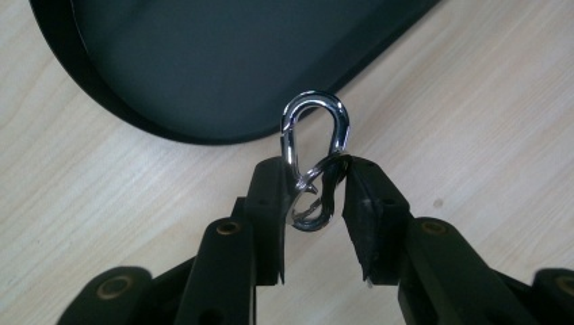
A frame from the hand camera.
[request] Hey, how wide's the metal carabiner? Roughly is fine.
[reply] Approximately 2 centimeters.
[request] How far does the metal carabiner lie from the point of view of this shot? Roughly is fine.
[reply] Approximately 10 centimeters.
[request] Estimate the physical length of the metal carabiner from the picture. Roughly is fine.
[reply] Approximately 5 centimeters.
